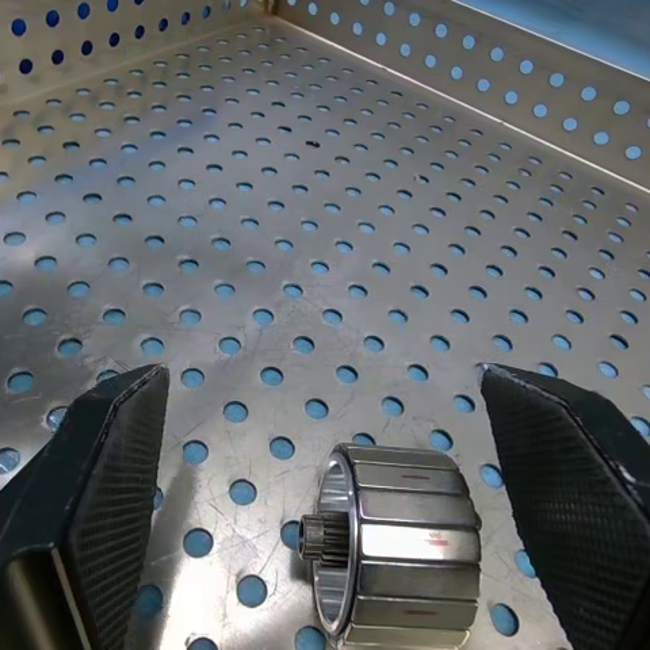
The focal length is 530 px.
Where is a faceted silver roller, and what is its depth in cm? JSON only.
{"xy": [392, 538], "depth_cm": 9.3}
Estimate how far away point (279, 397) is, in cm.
14.3
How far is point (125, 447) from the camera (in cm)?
7.6
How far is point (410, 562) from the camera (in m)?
0.092
